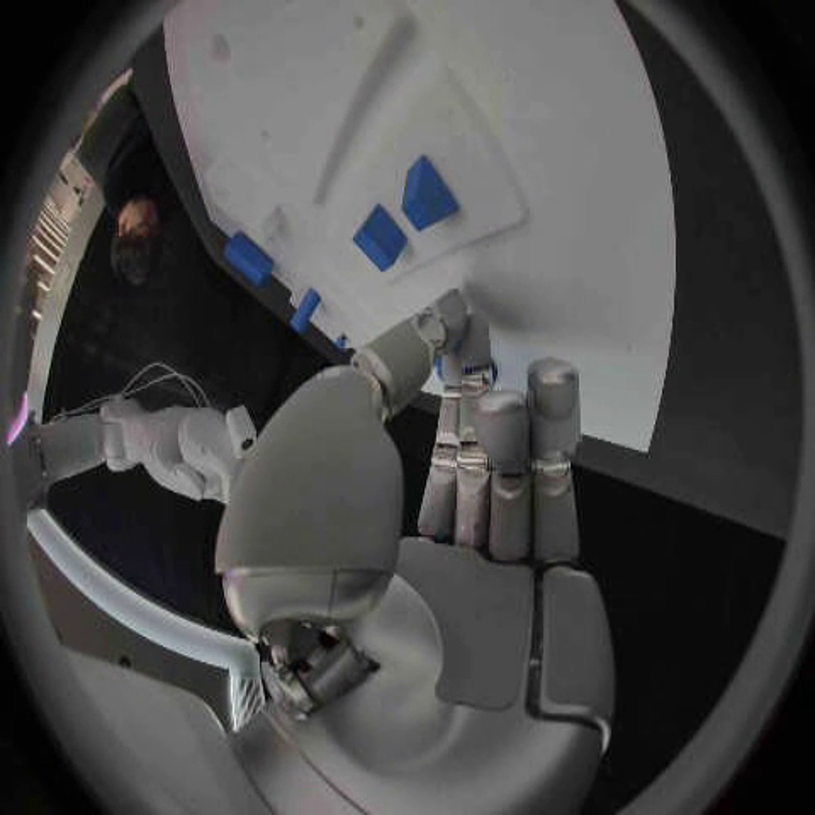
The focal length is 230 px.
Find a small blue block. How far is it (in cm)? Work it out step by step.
Position in the image: (381, 236)
Endpoints: (365, 221), (397, 255)
Size in the image = √((397 − 365)² + (255 − 221)²) = 47 px
True size ≈ 2.0 cm
Depth = focal length × true size / size in the image = 230 × 2.0 / 47 = 9.8 cm
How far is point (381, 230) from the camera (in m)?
0.095
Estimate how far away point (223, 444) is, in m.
0.260
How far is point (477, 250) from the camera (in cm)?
9.6
